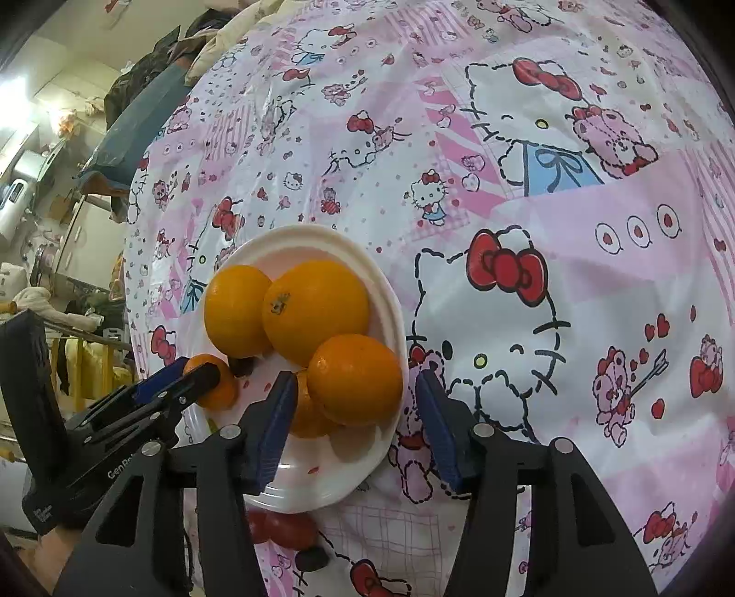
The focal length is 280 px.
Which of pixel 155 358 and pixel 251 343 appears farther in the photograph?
pixel 155 358

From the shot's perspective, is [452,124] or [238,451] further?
[452,124]

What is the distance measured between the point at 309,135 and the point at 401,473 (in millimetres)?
274

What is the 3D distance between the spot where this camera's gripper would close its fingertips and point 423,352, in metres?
0.040

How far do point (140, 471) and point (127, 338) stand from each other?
87.51 inches

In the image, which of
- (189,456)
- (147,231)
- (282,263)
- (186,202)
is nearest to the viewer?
(189,456)

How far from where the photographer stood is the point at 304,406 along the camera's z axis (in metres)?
0.139

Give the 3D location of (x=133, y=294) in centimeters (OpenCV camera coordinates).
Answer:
(-35.8, -1.9, 35.2)

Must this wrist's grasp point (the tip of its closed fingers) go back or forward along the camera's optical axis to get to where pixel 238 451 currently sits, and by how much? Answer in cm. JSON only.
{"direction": "back", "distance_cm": 5.9}

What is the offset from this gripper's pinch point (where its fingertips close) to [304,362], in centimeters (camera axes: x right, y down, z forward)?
(-2.9, -0.6, 1.8)

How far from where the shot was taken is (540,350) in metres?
0.106

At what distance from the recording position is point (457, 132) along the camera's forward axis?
15.5cm

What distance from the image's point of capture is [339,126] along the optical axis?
216 mm

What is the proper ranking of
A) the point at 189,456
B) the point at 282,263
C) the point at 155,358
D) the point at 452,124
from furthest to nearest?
1. the point at 155,358
2. the point at 282,263
3. the point at 452,124
4. the point at 189,456

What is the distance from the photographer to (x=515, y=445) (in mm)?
69

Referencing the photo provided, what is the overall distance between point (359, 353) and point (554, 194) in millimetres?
128

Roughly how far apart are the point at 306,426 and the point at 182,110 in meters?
0.527

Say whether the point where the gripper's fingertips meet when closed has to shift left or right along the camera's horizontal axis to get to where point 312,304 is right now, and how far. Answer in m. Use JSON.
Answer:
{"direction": "left", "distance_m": 0.023}

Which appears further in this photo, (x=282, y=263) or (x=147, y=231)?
(x=147, y=231)

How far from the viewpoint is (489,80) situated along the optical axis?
14.3 centimetres

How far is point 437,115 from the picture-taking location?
167mm

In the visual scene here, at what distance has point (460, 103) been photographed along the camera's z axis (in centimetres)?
15.7

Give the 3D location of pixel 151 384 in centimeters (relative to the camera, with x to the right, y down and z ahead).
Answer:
(-15.4, 5.9, 16.7)

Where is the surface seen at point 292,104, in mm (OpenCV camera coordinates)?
(-70, -221, 248)

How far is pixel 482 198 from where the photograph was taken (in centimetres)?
13.8

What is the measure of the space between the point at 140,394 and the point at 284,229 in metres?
0.167

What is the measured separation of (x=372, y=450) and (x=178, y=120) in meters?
0.539
